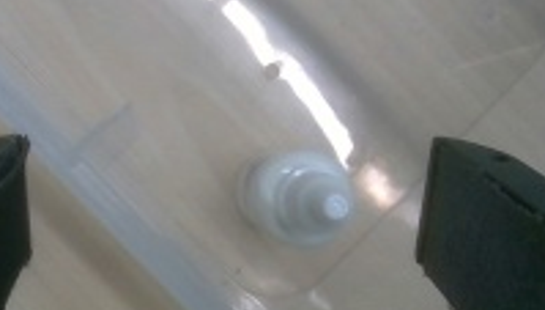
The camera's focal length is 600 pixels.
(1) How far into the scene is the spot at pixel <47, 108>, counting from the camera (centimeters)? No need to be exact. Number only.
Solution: 23
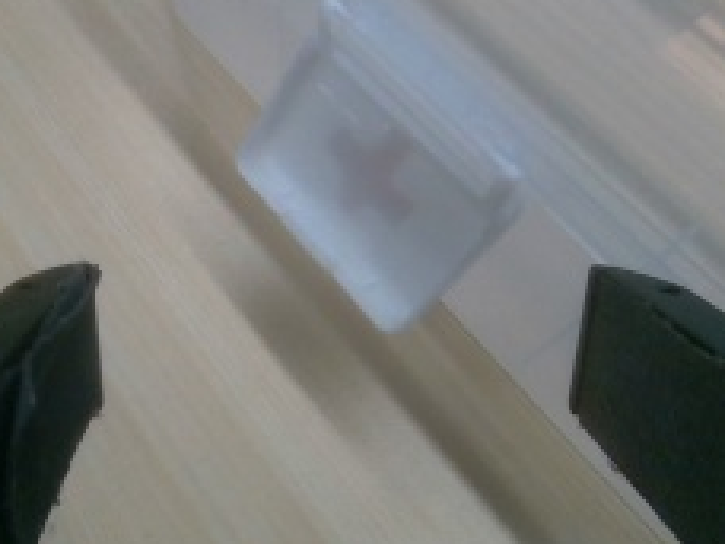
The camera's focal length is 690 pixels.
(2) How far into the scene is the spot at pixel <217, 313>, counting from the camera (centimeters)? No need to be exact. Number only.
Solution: 23
